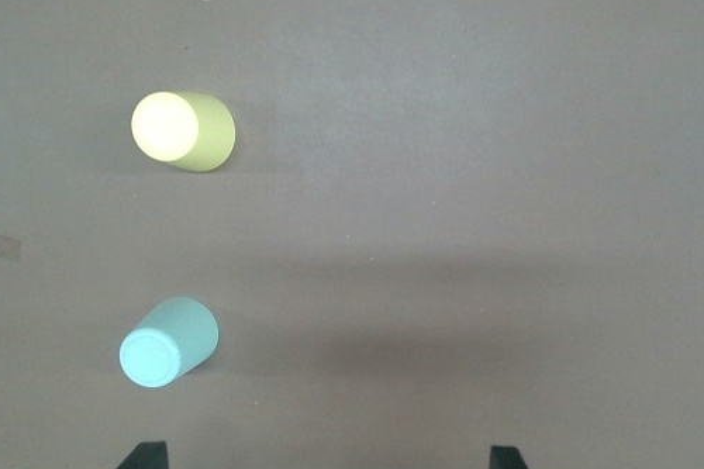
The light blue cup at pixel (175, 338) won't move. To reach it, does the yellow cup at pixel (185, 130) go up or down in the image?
down
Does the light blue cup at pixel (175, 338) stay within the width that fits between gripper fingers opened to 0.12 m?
yep
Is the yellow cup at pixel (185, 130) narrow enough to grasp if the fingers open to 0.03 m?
nope
